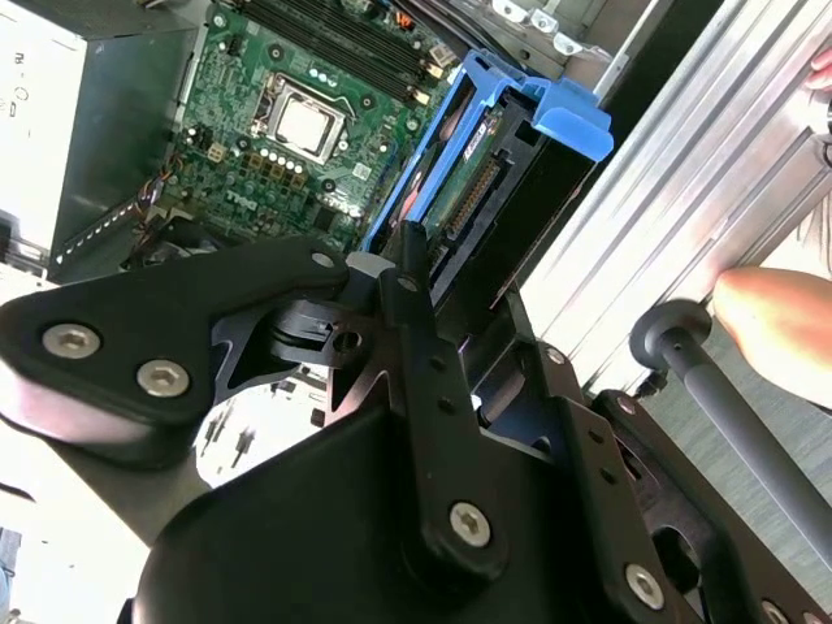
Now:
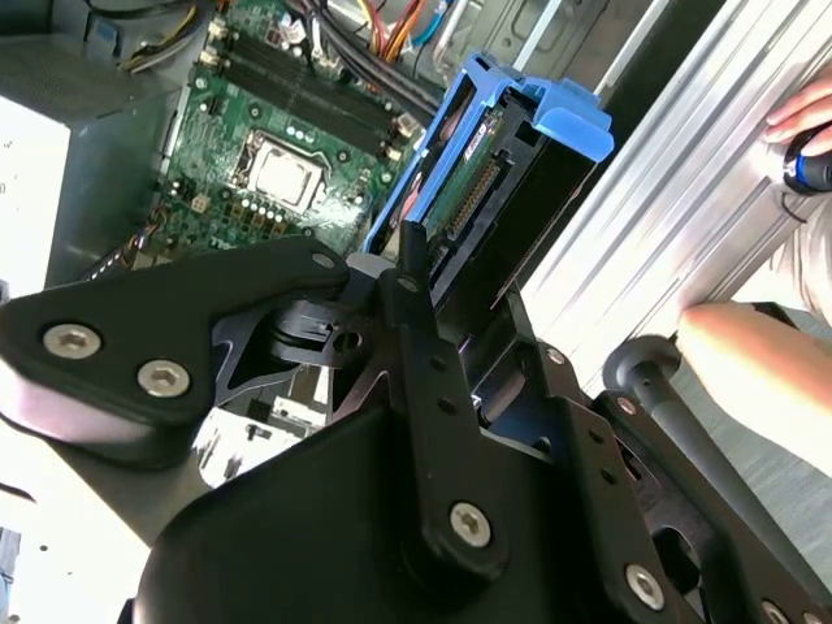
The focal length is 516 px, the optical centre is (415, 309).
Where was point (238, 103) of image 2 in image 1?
[258, 43]
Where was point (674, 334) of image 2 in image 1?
[705, 298]
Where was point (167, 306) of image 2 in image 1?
on the gripper
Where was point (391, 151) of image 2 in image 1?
[419, 94]
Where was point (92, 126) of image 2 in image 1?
[109, 45]
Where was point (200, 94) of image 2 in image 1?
[219, 33]
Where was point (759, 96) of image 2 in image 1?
[805, 38]
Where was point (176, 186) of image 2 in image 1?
[191, 134]
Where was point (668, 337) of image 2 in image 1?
[699, 301]
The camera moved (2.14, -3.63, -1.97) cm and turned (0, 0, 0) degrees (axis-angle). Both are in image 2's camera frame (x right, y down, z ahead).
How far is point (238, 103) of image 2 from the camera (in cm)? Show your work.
Match in image 1: (258, 43)
Lens distortion: small
Corrected for the turn = (258, 43) rotated by (0, 0, 0) degrees = (258, 43)
Shift in y = 43 - 103 = -60 px
Pixels from centre = 43 - 309 = -266 px
Depth = (focal length * move down - pixels from centre * move ahead) / shift = (516 * (-3.63) - (-266) * (-1.97)) / (-60) = (-1873.08 - 524.02) / (-60) = -2397.1 / (-60) = 40.0 cm
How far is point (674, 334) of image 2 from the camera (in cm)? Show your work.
Match in image 1: (705, 298)
Lens distortion: small
Corrected for the turn = (705, 298) rotated by (0, 0, 0) degrees = (705, 298)
Shift in y = 298 - 334 = -36 px
Pixels from centre = 298 - 309 = -11 px
Depth = (focal length * move down - pixels from centre * move ahead) / shift = (516 * (-3.63) - (-11) * (-1.97)) / (-36) = (-1873.08 - 21.67) / (-36) = -1894.75 / (-36) = 52.6 cm
